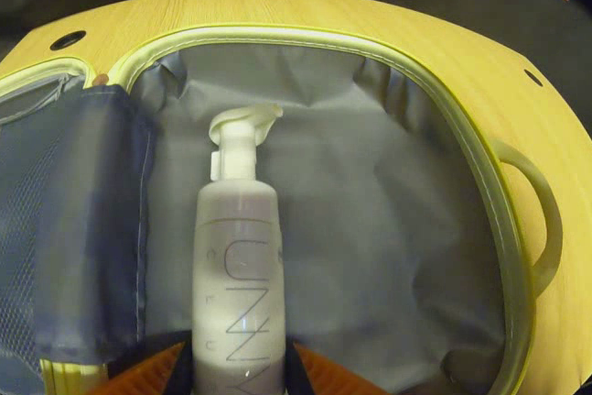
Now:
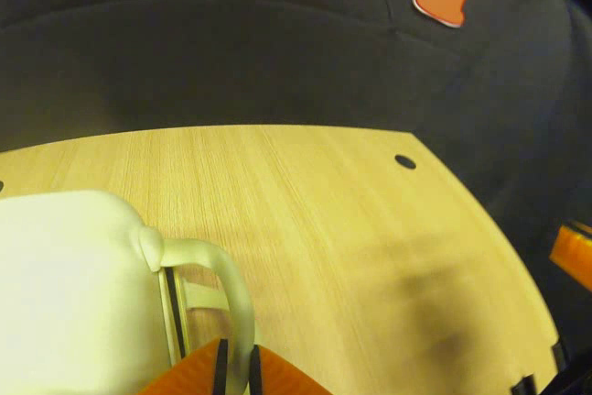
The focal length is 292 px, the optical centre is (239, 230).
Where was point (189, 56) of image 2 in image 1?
out of view
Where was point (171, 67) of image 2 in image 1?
out of view
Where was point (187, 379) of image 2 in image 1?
on the gripper
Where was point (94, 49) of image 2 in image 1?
out of view
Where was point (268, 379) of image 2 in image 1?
on the gripper
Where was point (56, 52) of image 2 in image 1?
out of view
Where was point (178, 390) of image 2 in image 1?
on the gripper
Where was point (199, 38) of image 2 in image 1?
out of view
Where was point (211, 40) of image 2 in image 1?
out of view
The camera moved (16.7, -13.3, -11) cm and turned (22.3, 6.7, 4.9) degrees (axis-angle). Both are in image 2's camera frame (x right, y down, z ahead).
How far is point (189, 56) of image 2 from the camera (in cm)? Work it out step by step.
Same point in image 1: out of view, so can't triangulate
Depth by eye: about 37.6 cm
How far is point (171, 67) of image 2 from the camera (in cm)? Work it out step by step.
Same point in image 1: out of view, so can't triangulate
Depth by eye: about 38.7 cm
